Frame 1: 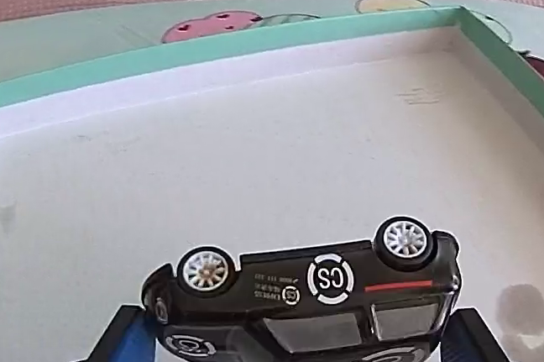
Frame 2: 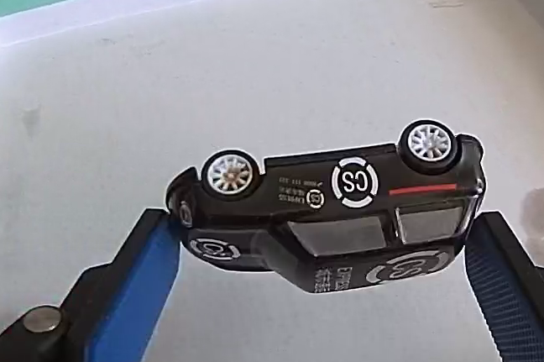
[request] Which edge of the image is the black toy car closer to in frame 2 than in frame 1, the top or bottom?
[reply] top
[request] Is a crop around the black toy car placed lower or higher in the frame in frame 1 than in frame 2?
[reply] lower
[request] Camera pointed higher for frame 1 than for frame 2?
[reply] yes
